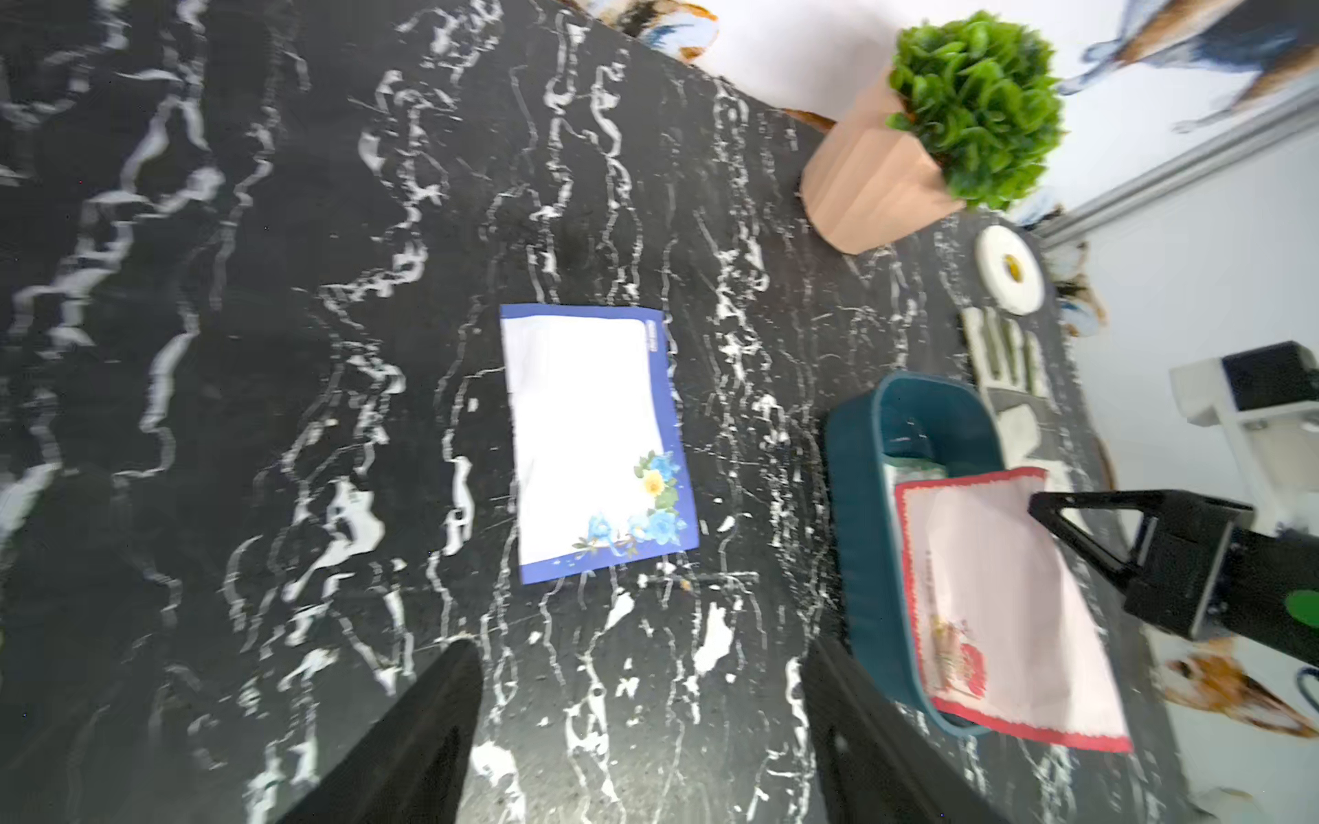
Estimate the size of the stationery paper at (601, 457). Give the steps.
Actual size ~ 16.4 cm
Edges: (589, 306), (610, 564)
Size in pixels = sqrt((610 - 589)**2 + (564 - 306)**2) = 259 px
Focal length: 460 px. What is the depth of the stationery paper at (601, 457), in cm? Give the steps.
Depth = focal length * actual size / size in pixels = 460 * 16.4 / 259 = 29.1 cm
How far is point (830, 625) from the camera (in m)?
0.358
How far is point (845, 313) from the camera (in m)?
0.458
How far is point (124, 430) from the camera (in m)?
0.211
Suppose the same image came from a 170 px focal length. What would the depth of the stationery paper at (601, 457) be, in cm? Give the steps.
Depth = focal length * actual size / size in pixels = 170 * 16.4 / 259 = 10.8 cm
